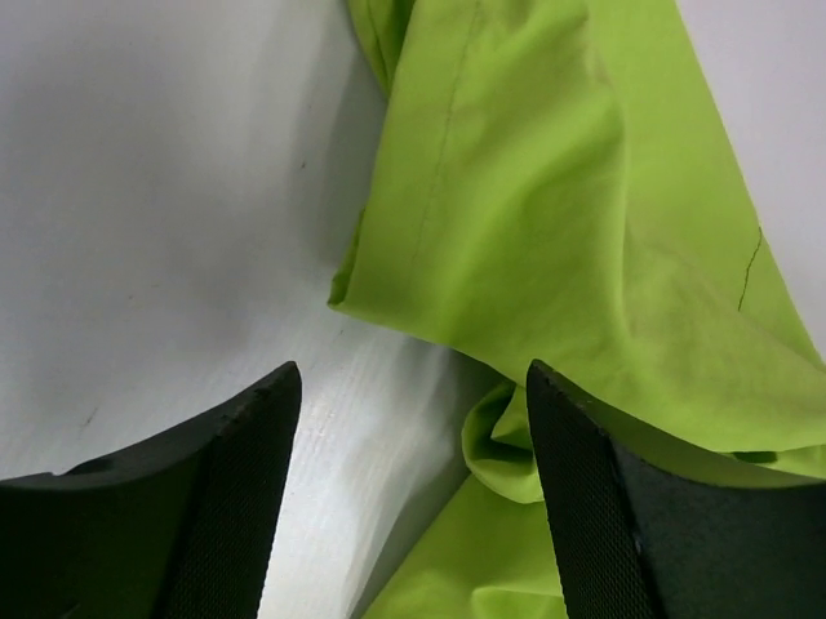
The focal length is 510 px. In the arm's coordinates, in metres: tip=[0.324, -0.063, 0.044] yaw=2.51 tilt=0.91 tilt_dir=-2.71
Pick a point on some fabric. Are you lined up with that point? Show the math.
Fabric: at (560, 218)
Spot straight below the gripper: (354, 349)
Gap right in the picture ≈ 0.049 m
Gap up in the picture ≈ 0.045 m
Picture right, in the arm's axes = (cos(yaw), sin(yaw)) = (cos(2.51), sin(2.51)) = (-0.807, 0.590)
Picture up, in the arm's axes = (-sin(yaw), cos(yaw)) = (-0.590, -0.807)
Move = gap right × picture right + gap up × picture up = 0.049 × (-0.807, 0.590) + 0.045 × (-0.590, -0.807) = (-0.066, -0.007) m
Target = tip + move = (0.324, -0.063) + (-0.066, -0.007) = (0.258, -0.070) m
Length of the move = √((-0.066)² + (-0.007)²) = 0.066 m
Lined up (within 0.02 m)? 0.066 ≥ 0.02, so no
